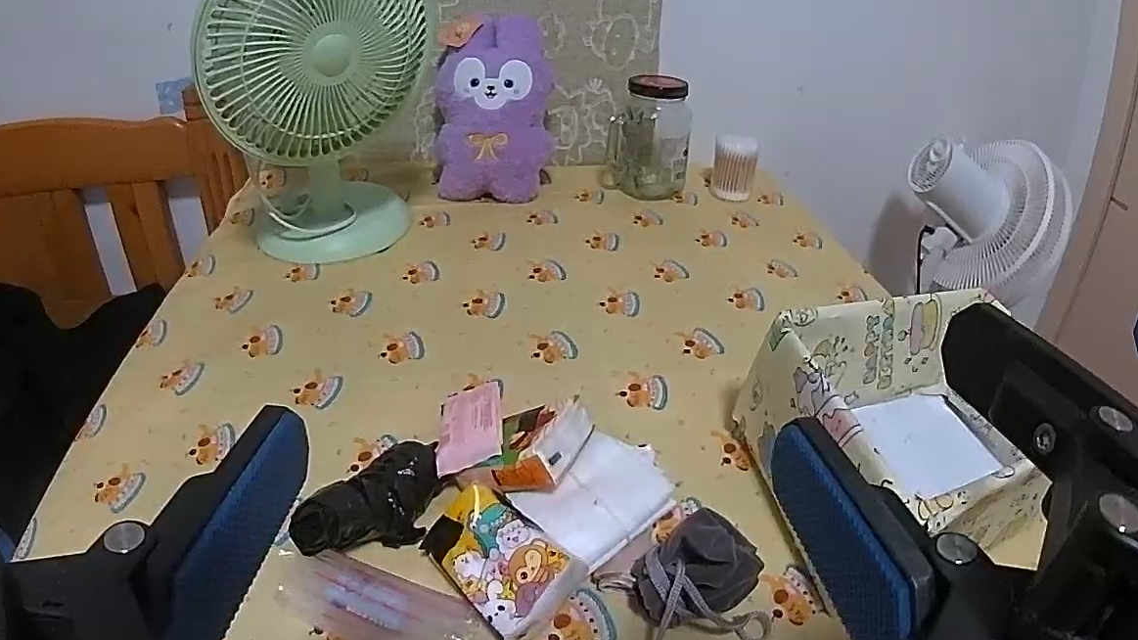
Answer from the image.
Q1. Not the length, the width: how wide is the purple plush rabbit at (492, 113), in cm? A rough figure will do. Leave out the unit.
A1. 13

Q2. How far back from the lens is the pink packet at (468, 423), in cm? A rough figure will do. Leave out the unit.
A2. 36

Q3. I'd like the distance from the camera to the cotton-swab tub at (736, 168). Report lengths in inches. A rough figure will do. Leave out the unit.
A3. 28

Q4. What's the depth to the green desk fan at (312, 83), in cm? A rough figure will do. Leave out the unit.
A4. 45

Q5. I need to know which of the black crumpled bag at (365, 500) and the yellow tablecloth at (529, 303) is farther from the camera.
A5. yellow tablecloth

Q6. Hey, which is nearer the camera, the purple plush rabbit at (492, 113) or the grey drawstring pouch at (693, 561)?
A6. grey drawstring pouch

